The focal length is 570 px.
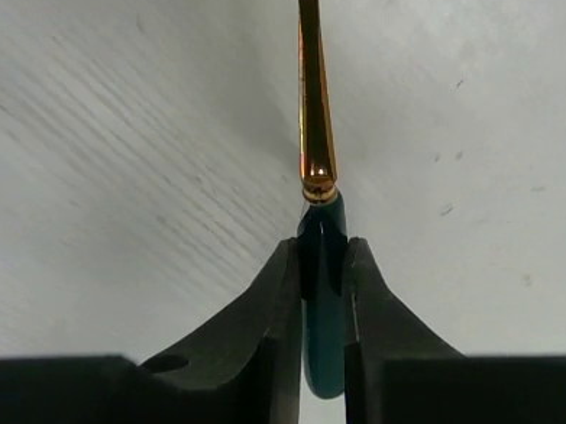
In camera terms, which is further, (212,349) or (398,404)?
(212,349)

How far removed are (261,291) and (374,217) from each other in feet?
0.24

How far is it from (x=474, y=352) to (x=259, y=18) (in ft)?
0.46

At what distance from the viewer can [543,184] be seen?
6.60 inches

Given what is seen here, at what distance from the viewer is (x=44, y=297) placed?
183 mm

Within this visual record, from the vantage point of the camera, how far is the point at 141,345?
0.20m

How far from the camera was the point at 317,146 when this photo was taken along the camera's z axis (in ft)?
0.42

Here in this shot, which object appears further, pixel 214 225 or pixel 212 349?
pixel 214 225

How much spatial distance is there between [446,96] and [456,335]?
3.56 inches

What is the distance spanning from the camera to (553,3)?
139 mm

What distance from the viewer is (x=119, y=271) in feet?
0.59

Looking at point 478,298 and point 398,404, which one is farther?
point 478,298

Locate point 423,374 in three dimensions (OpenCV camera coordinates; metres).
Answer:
(0.008, 0.009, 0.033)

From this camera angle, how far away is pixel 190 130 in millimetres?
155

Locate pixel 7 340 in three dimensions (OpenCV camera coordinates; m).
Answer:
(-0.086, 0.040, 0.191)

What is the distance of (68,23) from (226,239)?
72mm

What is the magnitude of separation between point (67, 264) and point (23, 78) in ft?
0.19

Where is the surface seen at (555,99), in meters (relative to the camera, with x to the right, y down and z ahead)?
(0.077, -0.032, 0.153)

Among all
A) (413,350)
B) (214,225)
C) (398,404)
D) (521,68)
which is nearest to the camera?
(398,404)

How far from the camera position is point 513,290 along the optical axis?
0.621 ft

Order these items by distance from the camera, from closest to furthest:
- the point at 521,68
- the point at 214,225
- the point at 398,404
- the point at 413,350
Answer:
the point at 398,404 → the point at 413,350 → the point at 521,68 → the point at 214,225

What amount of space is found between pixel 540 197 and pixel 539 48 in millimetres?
48

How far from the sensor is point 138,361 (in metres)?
0.20
